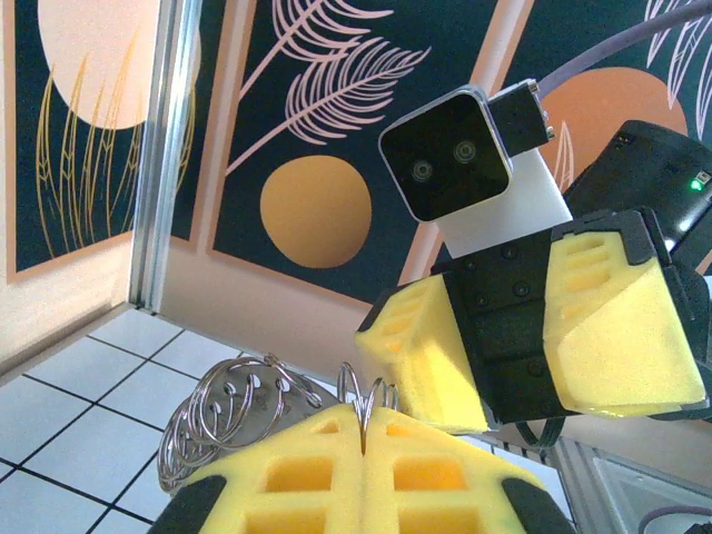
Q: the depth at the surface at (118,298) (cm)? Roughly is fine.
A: The depth is 73 centimeters.
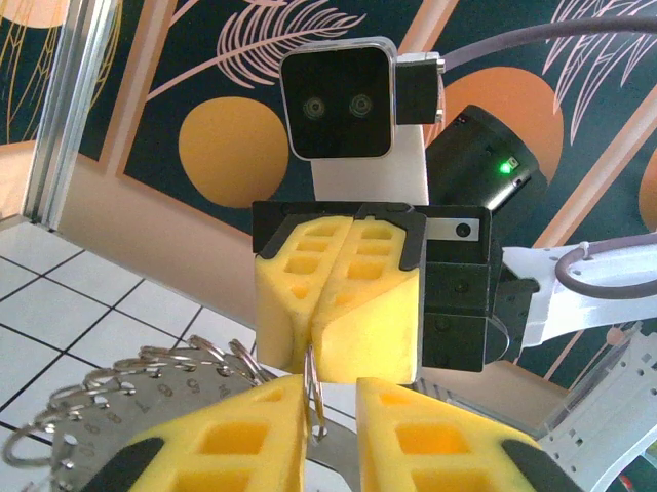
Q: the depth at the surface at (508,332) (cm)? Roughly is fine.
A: The depth is 27 centimeters.
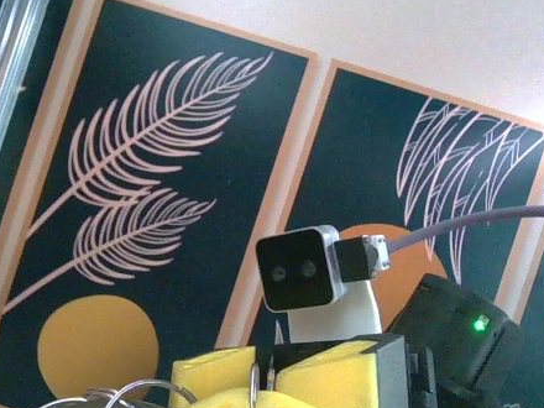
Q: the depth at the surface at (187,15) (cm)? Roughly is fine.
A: The depth is 71 centimeters.
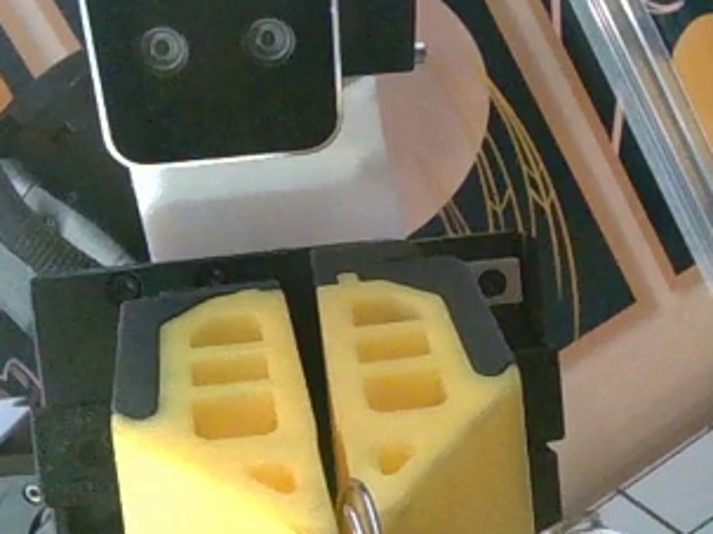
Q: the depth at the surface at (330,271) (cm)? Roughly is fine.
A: The depth is 16 centimeters.
